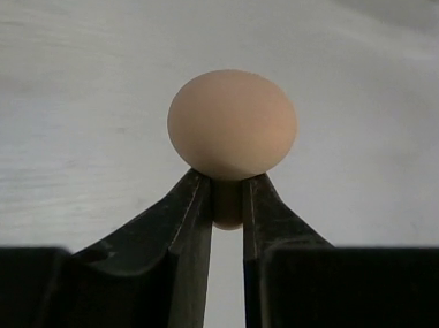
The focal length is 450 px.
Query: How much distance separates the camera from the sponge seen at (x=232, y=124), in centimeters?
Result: 12.4 cm
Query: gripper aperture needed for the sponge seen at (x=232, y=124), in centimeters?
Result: 3.8 cm
